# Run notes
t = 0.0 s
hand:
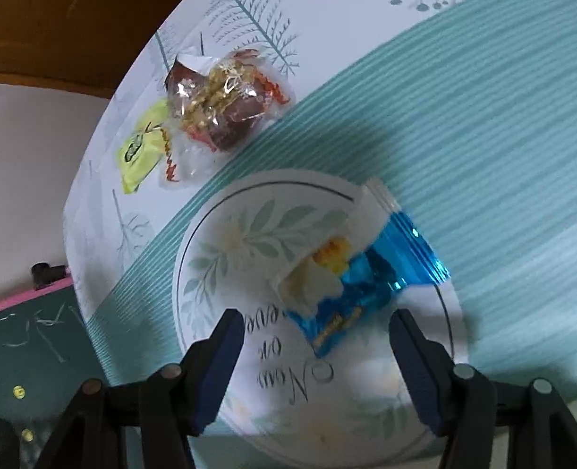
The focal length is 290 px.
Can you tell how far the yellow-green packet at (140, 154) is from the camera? 19.9 cm
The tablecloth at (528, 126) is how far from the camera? 8.4 cm
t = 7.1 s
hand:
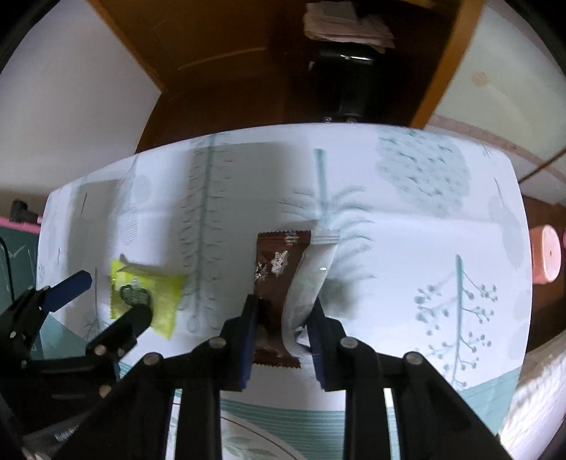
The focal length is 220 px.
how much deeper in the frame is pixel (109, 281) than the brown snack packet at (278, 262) 3.3 cm
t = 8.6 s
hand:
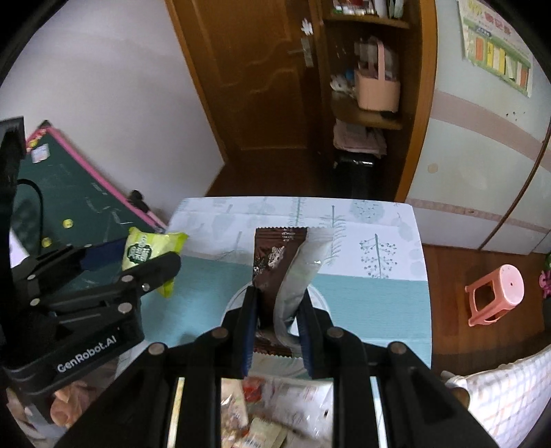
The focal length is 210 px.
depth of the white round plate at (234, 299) 39.9 cm
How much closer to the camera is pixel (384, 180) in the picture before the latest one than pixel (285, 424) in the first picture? 2.6 cm
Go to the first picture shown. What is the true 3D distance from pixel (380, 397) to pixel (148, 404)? 11.5 cm
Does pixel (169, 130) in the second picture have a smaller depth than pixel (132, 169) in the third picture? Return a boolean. false
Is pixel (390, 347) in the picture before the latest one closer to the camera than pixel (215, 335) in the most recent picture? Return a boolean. false
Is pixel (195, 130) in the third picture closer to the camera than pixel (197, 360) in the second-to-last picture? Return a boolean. false
